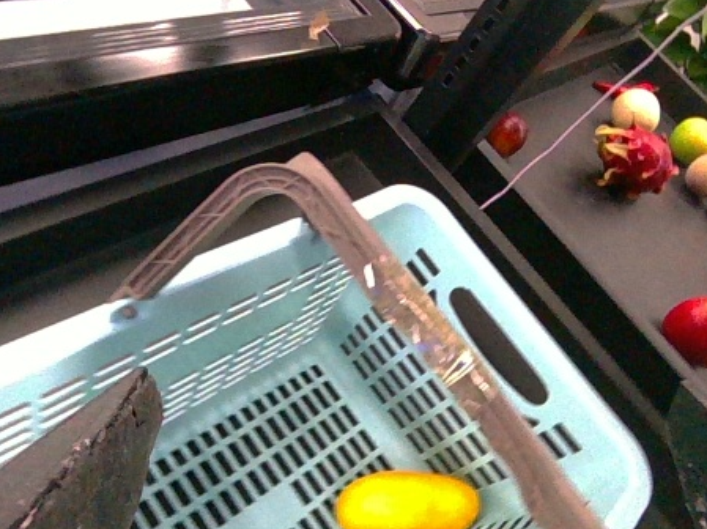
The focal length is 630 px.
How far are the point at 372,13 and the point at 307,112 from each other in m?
0.13

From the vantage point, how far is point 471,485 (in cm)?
53.9

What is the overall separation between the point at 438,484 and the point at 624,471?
0.15m

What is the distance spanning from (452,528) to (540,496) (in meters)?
0.29

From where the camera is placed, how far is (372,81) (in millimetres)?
748

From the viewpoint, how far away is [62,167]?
49.9 cm

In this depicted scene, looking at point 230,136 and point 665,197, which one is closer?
point 230,136

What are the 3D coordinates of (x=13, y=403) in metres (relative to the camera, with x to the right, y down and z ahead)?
(-0.168, 0.069, 0.306)

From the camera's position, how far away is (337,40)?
64.4 centimetres

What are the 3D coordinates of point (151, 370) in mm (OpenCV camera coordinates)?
(-126, 67, 391)

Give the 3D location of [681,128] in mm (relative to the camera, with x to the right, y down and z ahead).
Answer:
(627, -260, 1201)

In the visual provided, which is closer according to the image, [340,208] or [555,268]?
[340,208]

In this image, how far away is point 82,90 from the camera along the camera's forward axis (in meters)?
0.45

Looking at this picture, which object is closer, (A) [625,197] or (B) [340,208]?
(B) [340,208]

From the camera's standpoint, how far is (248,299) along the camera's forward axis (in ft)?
1.36

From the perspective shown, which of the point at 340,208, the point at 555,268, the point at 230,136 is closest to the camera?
the point at 340,208

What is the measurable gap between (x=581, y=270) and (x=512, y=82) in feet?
0.79

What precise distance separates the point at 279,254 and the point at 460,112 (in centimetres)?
42.6

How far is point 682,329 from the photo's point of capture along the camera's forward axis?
2.844ft

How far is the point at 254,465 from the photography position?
51.8cm

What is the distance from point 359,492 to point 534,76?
0.51m

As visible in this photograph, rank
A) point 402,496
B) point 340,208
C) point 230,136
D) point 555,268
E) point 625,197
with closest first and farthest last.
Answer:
point 340,208
point 402,496
point 230,136
point 555,268
point 625,197

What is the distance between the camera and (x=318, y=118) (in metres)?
0.71
